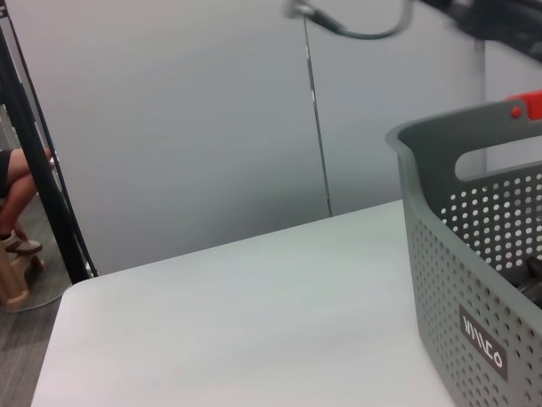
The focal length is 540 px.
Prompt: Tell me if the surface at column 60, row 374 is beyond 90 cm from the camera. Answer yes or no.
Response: no

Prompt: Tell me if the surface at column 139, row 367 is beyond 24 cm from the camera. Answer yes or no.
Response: yes

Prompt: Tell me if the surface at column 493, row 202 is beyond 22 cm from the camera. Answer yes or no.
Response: yes

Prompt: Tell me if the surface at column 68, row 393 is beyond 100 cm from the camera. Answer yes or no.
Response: no

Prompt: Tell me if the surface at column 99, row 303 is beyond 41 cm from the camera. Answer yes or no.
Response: yes

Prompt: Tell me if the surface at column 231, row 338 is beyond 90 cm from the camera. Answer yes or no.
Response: no

